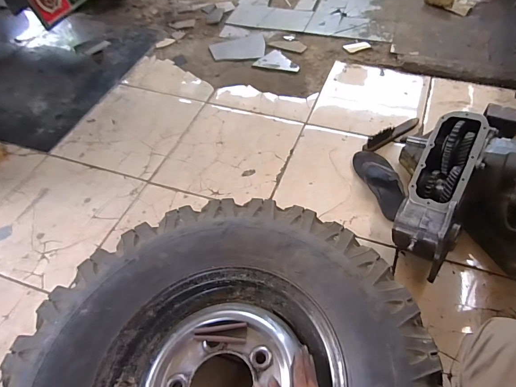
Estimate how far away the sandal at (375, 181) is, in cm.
104.6
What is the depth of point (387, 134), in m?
1.151
